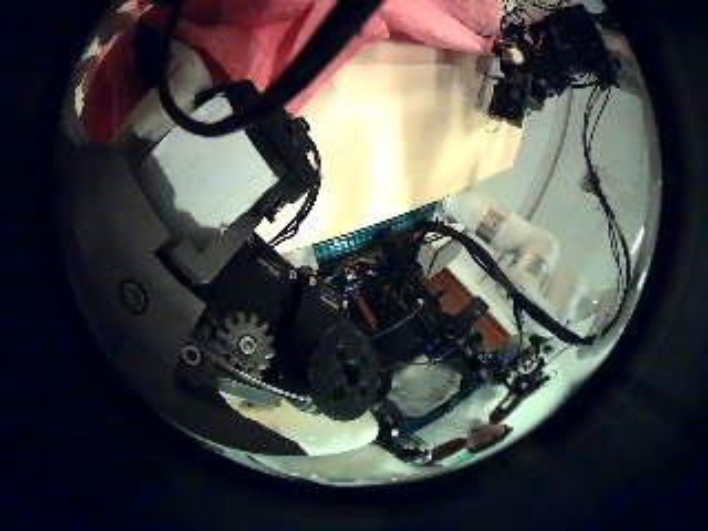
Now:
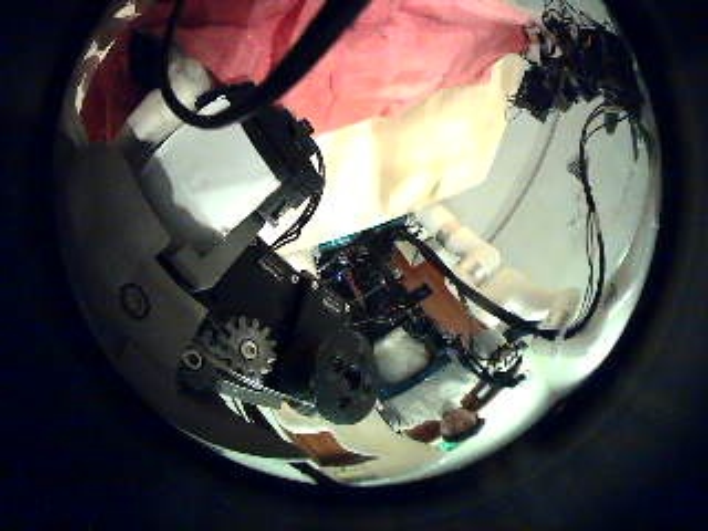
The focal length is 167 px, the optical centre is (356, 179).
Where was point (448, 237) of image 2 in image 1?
[495, 231]
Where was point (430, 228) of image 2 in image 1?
[466, 222]
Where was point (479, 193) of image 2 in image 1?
[497, 189]
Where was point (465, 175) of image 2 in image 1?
[499, 151]
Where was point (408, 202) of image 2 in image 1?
[442, 179]
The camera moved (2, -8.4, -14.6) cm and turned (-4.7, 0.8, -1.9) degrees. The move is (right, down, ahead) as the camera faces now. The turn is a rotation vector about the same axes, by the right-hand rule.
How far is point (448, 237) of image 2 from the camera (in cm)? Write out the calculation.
Match in image 1: (495, 231)
Lens distortion: too large to triangulate
Estimated depth ≈ 44.3 cm
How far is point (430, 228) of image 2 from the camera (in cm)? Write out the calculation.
Match in image 1: (466, 222)
Lens distortion: too large to triangulate
Estimated depth ≈ 49.8 cm
